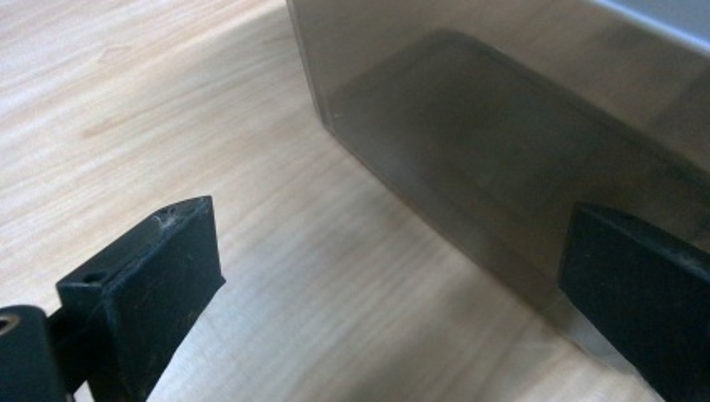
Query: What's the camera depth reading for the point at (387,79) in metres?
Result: 0.120
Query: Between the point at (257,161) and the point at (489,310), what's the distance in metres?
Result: 0.131
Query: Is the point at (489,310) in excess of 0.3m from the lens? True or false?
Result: False.
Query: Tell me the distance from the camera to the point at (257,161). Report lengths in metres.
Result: 0.188
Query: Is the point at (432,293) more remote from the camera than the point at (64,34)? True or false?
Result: False.
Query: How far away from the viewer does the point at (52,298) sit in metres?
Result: 0.152
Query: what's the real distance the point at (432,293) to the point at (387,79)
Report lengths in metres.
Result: 0.088
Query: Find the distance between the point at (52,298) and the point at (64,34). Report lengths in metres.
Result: 0.194
